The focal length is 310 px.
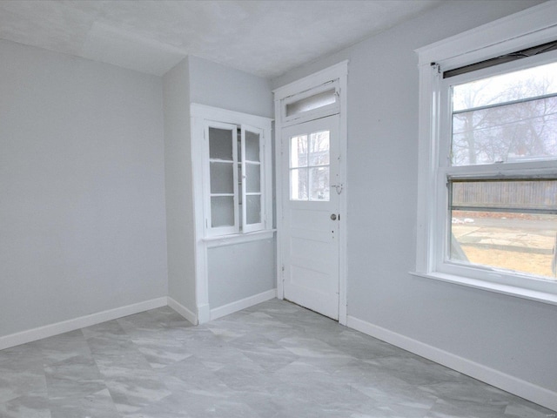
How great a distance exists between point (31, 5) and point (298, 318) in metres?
3.53

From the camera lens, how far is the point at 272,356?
8.46ft

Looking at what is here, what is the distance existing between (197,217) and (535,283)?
283 centimetres

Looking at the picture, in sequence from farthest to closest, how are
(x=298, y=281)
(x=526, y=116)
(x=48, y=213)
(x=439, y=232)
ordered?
(x=298, y=281)
(x=48, y=213)
(x=439, y=232)
(x=526, y=116)

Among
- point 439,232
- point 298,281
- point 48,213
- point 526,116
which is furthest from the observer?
point 298,281

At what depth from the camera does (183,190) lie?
3342 millimetres

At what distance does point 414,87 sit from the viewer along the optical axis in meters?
2.48

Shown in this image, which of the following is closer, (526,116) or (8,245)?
(526,116)

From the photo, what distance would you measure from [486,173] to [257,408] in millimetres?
2256

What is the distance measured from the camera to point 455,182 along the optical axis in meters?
2.38

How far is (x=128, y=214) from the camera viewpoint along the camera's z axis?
344cm

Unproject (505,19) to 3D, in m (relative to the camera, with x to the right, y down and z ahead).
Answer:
(1.47, -1.23, 1.98)

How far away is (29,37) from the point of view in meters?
2.68

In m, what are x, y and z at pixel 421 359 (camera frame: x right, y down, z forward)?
(1.16, 1.22, 2.47)

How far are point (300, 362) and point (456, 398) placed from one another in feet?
3.60

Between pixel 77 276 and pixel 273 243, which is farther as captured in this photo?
pixel 273 243

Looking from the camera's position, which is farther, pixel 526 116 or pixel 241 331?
pixel 241 331

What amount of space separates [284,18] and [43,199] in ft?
8.99

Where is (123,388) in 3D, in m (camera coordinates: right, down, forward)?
(-1.10, 1.28, 2.17)

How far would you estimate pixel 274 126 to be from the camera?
380cm

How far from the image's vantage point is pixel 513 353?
206 centimetres

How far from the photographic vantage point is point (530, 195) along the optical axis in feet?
6.64

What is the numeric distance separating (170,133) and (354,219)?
7.51 ft
